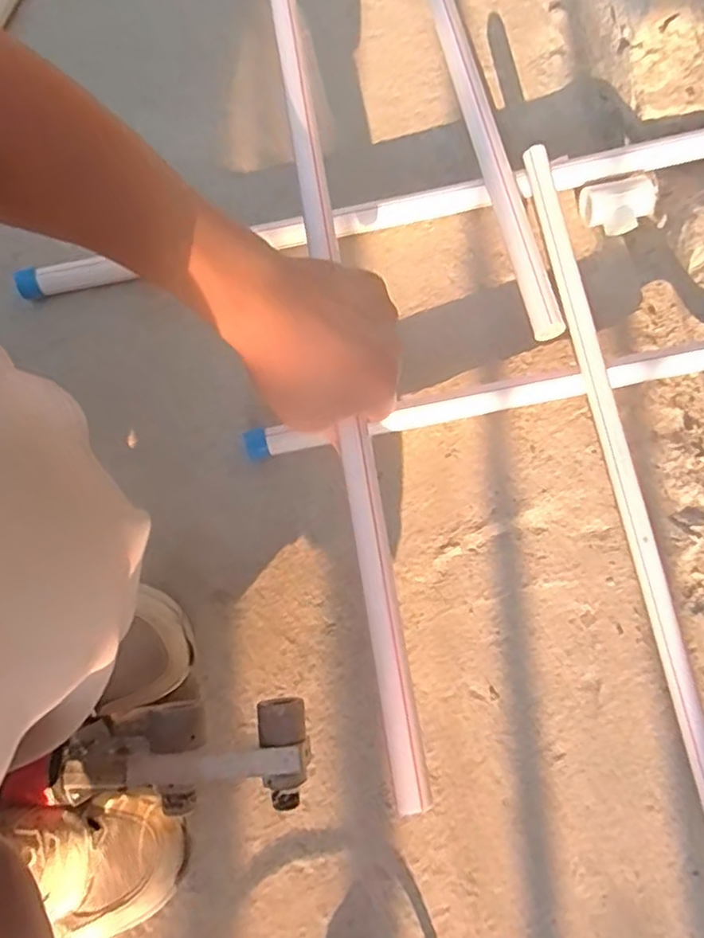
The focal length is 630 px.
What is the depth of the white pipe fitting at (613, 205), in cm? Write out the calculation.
Endpoints: (577, 202), (657, 202)
Actual size ≈ 7.6 cm
Apparent size = 657 - 577 = 80 px
Distance from the camera = focal length · actual size / apparent size = 630 · 7.6 / 80 = 59.9 cm
